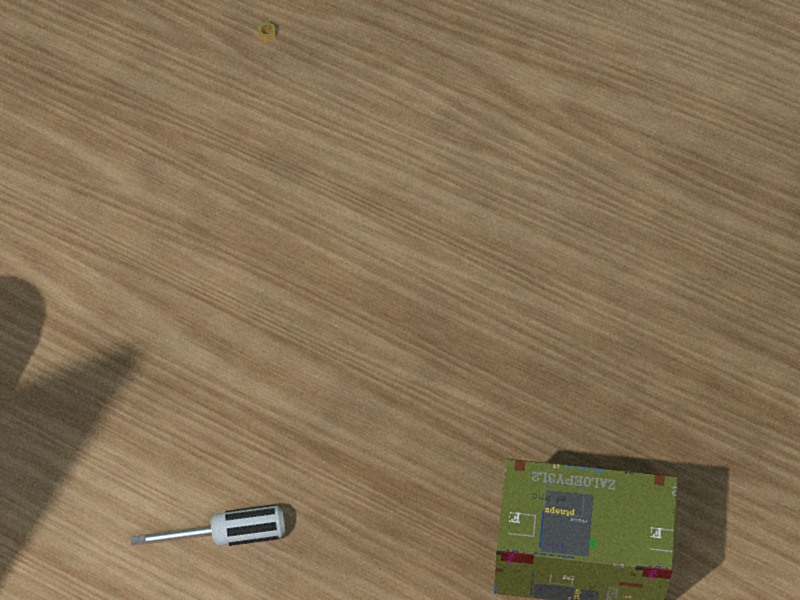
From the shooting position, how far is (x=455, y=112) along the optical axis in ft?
4.537

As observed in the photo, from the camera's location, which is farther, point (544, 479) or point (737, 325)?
point (737, 325)

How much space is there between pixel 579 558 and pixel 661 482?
2.88 inches

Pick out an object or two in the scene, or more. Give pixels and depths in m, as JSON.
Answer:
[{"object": "nut", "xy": [264, 28], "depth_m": 1.422}]

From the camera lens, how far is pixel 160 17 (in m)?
1.433

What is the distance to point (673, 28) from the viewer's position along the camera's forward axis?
4.644 feet

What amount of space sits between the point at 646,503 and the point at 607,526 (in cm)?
2.9

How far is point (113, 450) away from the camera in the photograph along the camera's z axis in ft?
4.118

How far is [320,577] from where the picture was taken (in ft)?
3.961

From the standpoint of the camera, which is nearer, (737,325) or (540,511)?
(540,511)

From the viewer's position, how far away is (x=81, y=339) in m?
1.297

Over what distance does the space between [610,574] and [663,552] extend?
3.7 cm

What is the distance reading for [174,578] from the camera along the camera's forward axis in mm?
1210

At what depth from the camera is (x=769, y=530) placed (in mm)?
1216

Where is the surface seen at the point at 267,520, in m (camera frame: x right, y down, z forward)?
(-0.087, 0.144, 1.205)

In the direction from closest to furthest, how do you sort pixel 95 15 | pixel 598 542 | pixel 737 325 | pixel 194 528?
pixel 598 542, pixel 194 528, pixel 737 325, pixel 95 15

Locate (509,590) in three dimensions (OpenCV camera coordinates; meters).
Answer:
(0.071, 0.188, 1.189)

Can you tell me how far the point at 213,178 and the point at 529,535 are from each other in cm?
39.0
